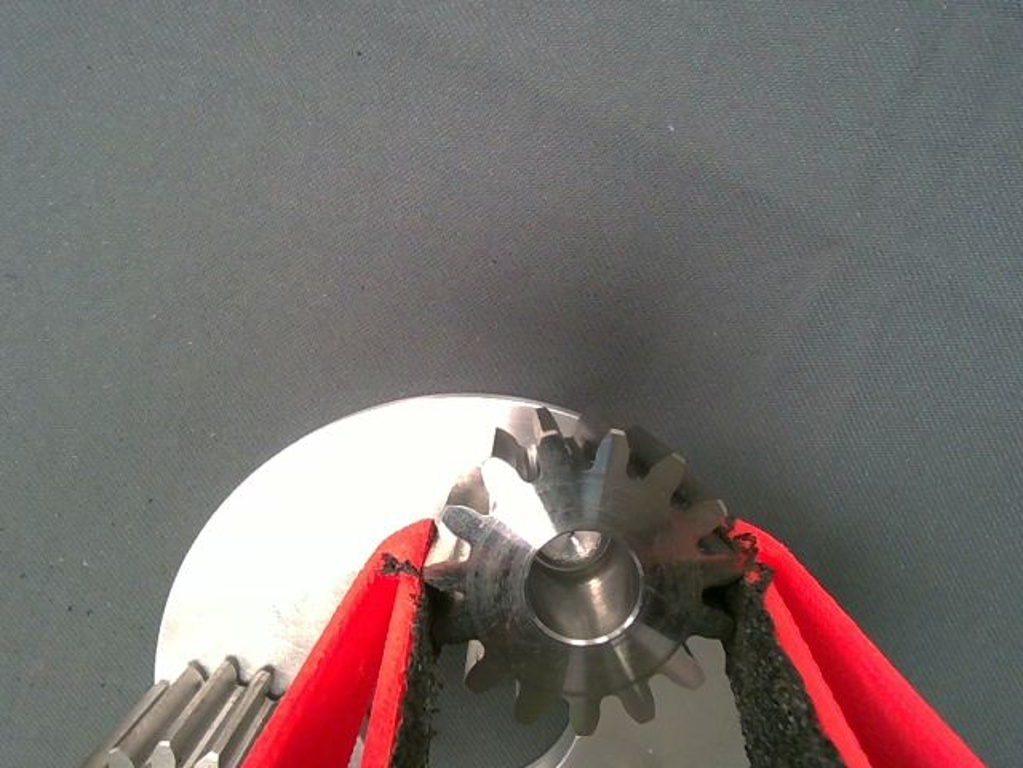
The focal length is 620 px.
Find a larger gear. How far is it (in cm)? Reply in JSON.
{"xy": [587, 572], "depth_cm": 8.0}
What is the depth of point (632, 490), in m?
0.078
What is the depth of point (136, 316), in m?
0.126
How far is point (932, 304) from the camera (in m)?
0.136
